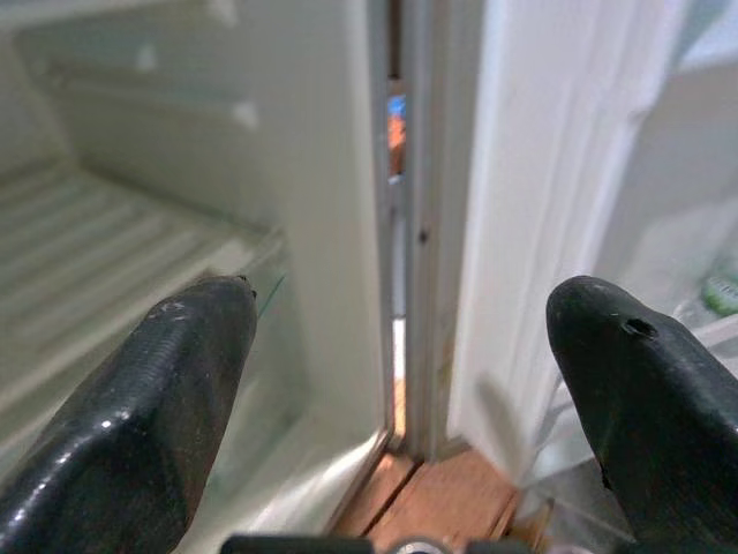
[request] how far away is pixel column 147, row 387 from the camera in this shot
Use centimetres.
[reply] I'd say 6.1 centimetres.
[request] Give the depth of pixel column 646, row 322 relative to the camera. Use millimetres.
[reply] The camera is 74 millimetres from pixel column 646, row 322.
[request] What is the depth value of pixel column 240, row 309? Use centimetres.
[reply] Roughly 9.1 centimetres.
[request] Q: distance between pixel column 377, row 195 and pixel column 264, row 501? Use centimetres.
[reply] Just about 30.7 centimetres.
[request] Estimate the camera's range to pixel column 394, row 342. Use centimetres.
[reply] Approximately 39.0 centimetres.
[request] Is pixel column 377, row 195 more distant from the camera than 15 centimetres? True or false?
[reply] True
